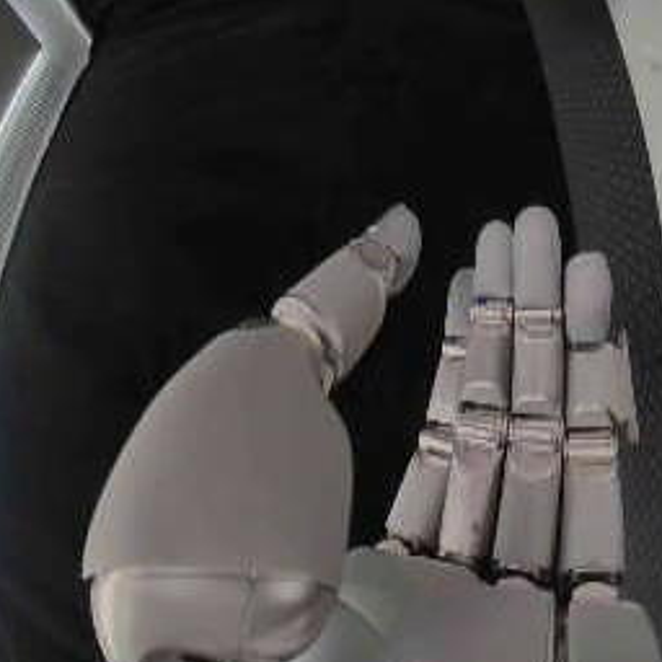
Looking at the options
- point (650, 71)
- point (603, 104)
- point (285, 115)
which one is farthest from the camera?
point (285, 115)

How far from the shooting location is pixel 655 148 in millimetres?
150

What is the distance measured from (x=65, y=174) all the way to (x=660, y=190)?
1509 millimetres

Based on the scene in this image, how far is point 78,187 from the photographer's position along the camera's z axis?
989 millimetres

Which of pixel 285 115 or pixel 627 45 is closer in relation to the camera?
pixel 627 45

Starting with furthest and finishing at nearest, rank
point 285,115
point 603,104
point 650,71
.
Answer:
1. point 285,115
2. point 603,104
3. point 650,71

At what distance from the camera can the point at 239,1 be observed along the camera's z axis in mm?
1100

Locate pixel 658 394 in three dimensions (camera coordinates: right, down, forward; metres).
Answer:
(0.203, 0.030, 0.156)

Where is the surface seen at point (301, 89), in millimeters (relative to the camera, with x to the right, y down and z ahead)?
(-88, -519, 865)

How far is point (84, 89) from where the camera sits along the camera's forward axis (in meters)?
1.204

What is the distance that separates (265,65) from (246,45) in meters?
0.153

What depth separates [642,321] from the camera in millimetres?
177

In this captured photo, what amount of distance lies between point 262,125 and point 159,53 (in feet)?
2.363

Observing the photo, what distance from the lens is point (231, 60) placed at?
1004mm

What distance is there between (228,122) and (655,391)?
40.41 inches

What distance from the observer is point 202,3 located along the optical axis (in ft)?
3.820

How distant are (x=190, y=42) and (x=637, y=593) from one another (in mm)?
1577

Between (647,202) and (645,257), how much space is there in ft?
0.098

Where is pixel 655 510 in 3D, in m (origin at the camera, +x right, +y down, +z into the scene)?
(0.203, 0.090, 0.148)

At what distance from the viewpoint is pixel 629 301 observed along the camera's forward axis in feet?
0.633

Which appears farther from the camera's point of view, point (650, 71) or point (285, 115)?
point (285, 115)

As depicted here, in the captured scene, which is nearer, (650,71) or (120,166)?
(650,71)

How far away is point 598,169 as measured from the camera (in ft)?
0.769
